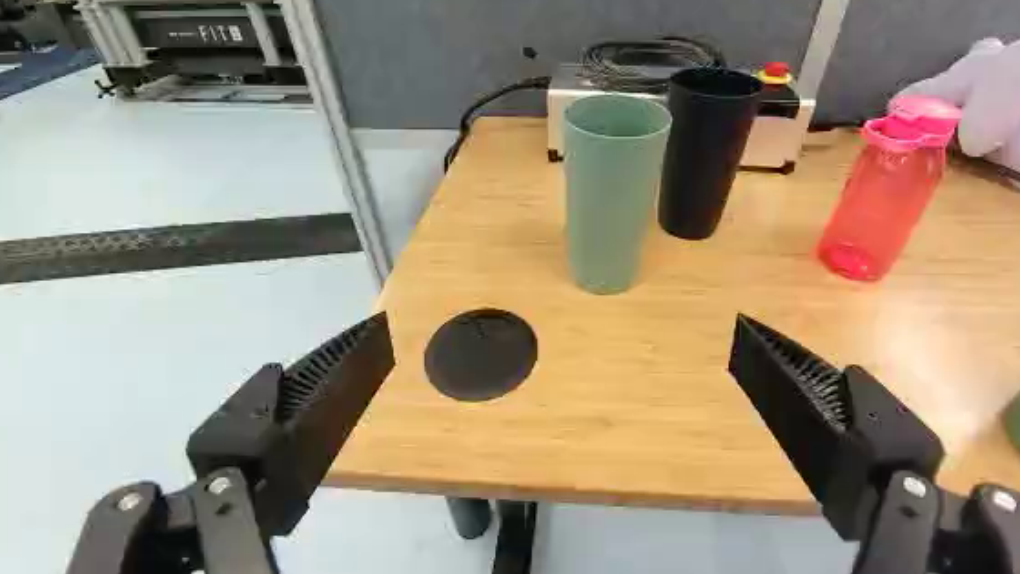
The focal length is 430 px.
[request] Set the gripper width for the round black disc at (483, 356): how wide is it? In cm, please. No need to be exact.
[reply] approx. 9 cm
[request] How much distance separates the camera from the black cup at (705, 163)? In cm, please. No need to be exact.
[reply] approx. 42 cm
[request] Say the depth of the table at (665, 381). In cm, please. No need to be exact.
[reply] approx. 34 cm
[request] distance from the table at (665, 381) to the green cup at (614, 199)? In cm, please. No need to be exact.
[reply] approx. 15 cm
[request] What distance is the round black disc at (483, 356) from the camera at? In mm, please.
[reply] approx. 362 mm
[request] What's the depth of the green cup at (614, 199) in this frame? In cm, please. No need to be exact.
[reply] approx. 35 cm
